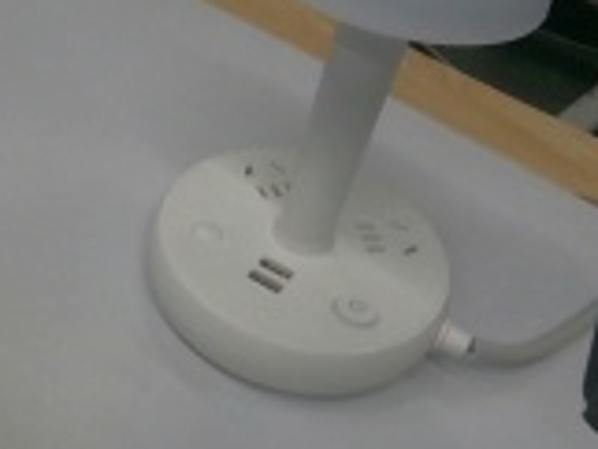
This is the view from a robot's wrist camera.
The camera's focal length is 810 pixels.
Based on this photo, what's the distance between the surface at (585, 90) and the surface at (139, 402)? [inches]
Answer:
76.6 inches
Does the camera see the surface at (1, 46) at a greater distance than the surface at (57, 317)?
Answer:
yes
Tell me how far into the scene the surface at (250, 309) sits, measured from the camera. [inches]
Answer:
11.4 inches
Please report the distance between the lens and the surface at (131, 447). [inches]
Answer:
10.7 inches
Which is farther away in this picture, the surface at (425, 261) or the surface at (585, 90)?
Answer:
the surface at (585, 90)
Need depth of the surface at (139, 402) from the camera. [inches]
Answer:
11.2 inches
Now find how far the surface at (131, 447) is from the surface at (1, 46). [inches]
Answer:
10.2 inches
